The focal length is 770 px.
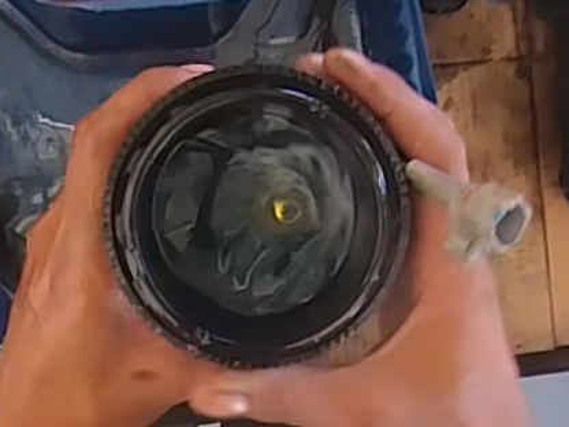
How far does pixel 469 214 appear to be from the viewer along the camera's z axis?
0.779 ft

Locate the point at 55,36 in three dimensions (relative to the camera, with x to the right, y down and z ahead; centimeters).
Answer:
(-13.6, -10.5, 45.6)

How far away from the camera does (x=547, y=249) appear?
1.699ft

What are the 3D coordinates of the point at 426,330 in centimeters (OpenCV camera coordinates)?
(5.0, 4.2, 27.8)

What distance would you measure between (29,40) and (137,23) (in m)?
0.065

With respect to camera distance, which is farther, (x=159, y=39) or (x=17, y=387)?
(x=159, y=39)

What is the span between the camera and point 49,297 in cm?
28.2

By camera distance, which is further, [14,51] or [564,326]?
[564,326]

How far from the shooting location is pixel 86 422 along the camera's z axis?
0.297m

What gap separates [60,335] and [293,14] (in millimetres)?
275

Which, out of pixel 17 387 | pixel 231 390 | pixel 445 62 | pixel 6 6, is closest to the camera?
pixel 231 390

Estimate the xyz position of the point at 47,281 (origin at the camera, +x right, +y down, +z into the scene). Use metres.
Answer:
(-0.087, 0.025, 0.282)

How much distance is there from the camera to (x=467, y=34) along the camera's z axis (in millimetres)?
504

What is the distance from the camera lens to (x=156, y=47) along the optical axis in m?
0.477

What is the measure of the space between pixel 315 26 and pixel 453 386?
273 mm

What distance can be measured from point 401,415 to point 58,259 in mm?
136

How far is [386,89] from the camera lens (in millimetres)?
258

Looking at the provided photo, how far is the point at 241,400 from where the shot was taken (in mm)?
265

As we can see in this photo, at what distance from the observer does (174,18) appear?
0.471 meters

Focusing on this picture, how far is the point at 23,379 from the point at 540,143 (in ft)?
1.194

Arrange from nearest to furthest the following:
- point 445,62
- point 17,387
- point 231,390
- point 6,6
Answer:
point 231,390 → point 17,387 → point 6,6 → point 445,62

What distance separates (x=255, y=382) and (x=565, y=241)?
322mm

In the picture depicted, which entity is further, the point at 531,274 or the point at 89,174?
the point at 531,274
